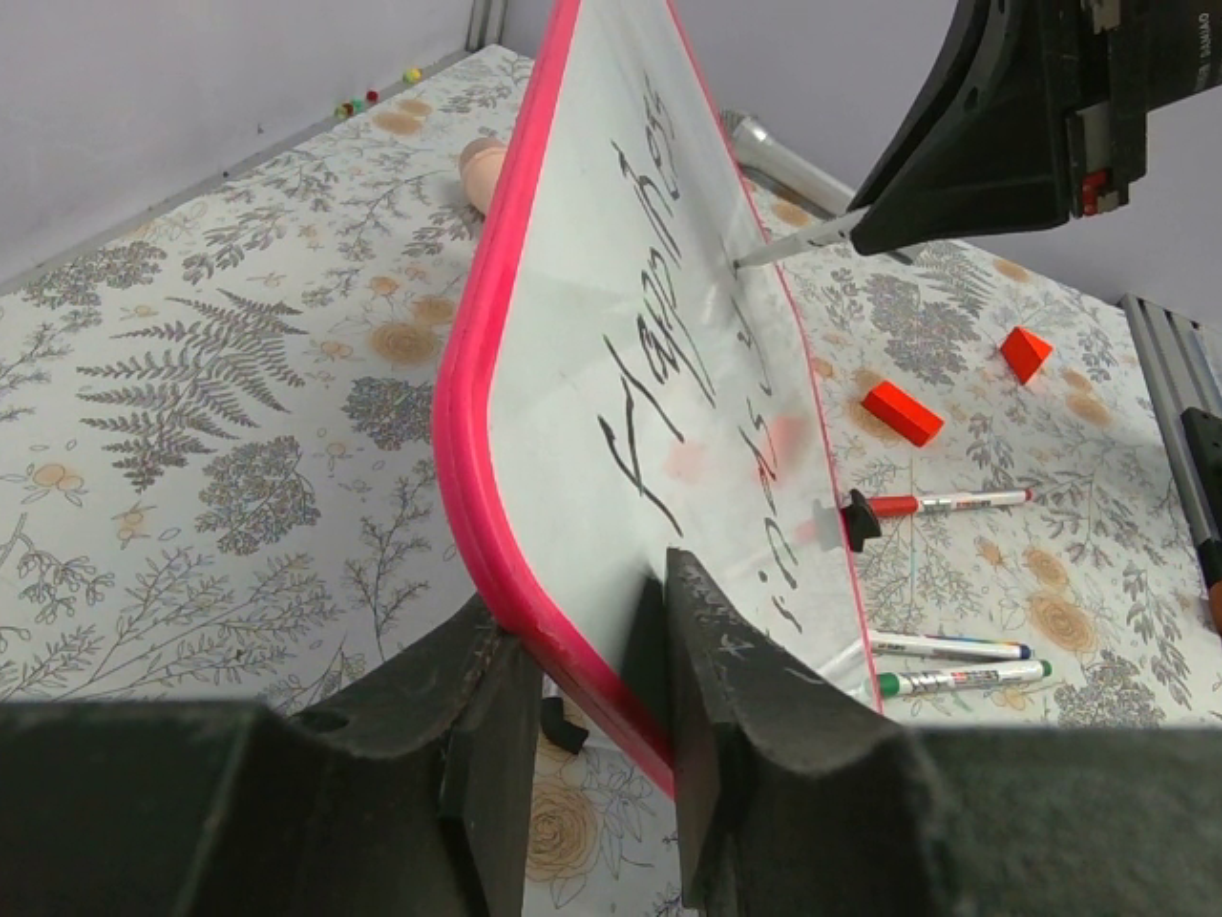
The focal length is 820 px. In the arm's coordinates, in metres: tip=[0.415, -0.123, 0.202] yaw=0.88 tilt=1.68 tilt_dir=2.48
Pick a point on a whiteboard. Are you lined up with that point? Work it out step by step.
Whiteboard: at (629, 419)
Going straight down, the gripper lands at: (600, 570)
Offset right in the picture ≈ 0.003 m
Offset up in the picture ≈ 0.030 m
Picture right, in the arm's axes = (cos(yaw), sin(yaw)) = (cos(0.88), sin(0.88)) = (0.637, 0.771)
Picture up, in the arm's axes = (-sin(yaw), cos(yaw)) = (-0.771, 0.637)
Move = offset right × picture right + offset up × picture up = 0.003 × (0.637, 0.771) + 0.030 × (-0.771, 0.637) = (-0.021, 0.021) m
Target = tip + move = (0.415, -0.123) + (-0.021, 0.021) = (0.394, -0.102) m
Distance to move = √((-0.021)² + 0.021²) = 0.030 m
Lined up (within 0.02 m)? 0.030 ≥ 0.02, so no
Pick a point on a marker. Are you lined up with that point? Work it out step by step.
Marker: at (1005, 673)
Going straight down, the gripper lands at: (600, 570)
Offset right in the picture ≈ 0.255 m
Offset up in the picture ≈ 0.134 m (measured in the arm's xy plane; from this camera angle, the point appears below the landing spot)
Picture right, in the arm's axes = (cos(yaw), sin(yaw)) = (cos(0.88), sin(0.88)) = (0.637, 0.771)
Picture up, in the arm's axes = (-sin(yaw), cos(yaw)) = (-0.771, 0.637)
Move = offset right × picture right + offset up × picture up = 0.255 × (0.637, 0.771) + 0.134 × (-0.771, 0.637) = (0.059, 0.282) m
Target = tip + move = (0.415, -0.123) + (0.059, 0.282) = (0.474, 0.159) m
Distance to move = √(0.059² + 0.282²) = 0.288 m
Lined up (within 0.02 m)? 0.288 ≥ 0.02, so no
